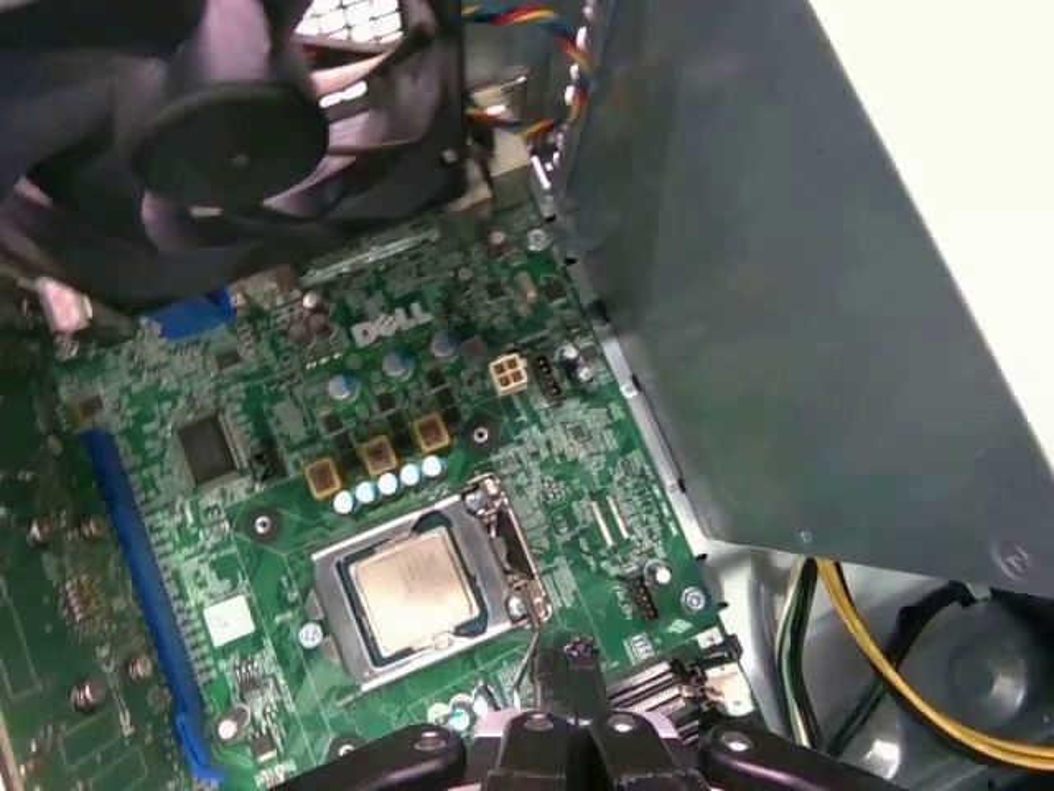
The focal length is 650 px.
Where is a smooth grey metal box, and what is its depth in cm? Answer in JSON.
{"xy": [791, 295], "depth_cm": 12.0}
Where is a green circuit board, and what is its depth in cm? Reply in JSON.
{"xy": [559, 462], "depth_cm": 21.8}
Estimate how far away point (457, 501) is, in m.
0.212
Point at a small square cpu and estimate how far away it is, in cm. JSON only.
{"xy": [412, 590], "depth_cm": 20.2}
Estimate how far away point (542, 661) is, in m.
0.202
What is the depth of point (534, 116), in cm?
20.0
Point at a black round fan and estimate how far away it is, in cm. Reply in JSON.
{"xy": [246, 149], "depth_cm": 12.2}
